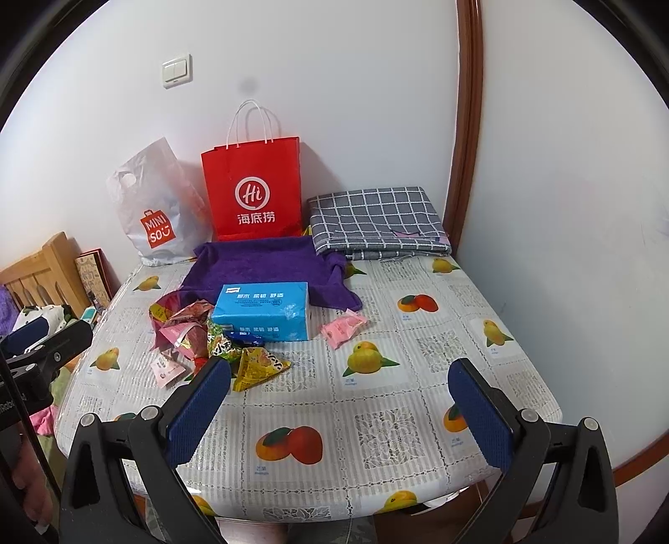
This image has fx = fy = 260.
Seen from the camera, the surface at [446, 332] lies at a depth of forty-two centimetres.
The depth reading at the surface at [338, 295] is forty-seven centimetres.
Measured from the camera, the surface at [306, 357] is thirty-nine centimetres away.
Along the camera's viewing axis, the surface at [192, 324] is thirty-five centimetres out.
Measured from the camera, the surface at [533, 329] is forty-nine centimetres away.
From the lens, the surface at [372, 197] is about seventy centimetres away.
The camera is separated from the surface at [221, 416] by twenty-nine centimetres.
